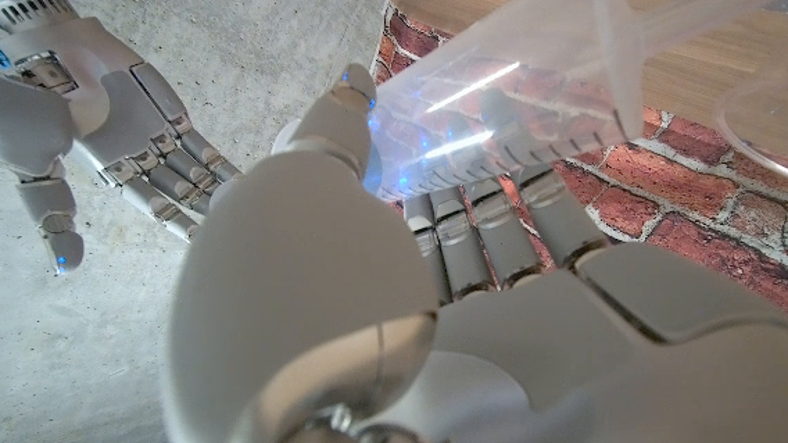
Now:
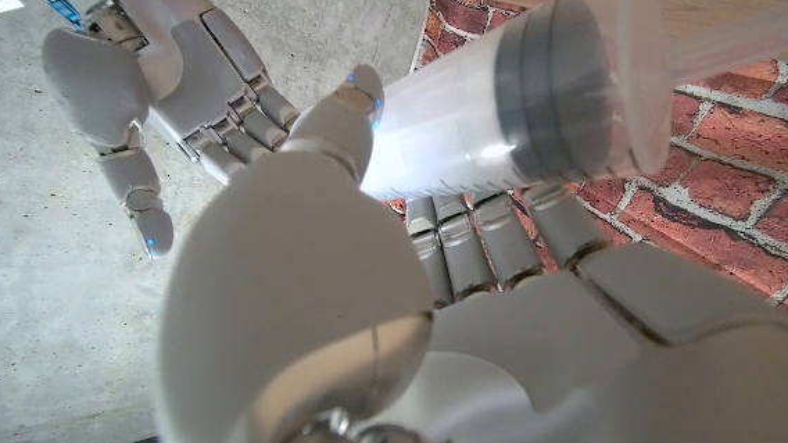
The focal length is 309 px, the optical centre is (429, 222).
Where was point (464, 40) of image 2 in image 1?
[414, 63]
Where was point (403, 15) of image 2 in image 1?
[357, 36]
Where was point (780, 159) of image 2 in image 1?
[663, 188]
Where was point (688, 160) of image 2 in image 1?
[599, 186]
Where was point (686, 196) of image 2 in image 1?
[597, 216]
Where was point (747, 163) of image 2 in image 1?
[640, 190]
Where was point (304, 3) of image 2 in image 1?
[257, 17]
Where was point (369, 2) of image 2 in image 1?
[324, 21]
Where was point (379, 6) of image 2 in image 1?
[334, 26]
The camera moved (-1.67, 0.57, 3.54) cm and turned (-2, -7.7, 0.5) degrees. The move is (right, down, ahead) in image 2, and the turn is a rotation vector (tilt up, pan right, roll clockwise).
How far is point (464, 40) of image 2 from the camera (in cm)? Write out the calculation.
In image 1: (414, 63)
Lens distortion: small, but non-square pixels can throw off triangulation
Estimated depth ~ 82.9 cm
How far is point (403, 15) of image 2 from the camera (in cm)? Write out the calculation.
In image 1: (357, 36)
Lens distortion: small, but non-square pixels can throw off triangulation
Estimated depth ~ 82.5 cm
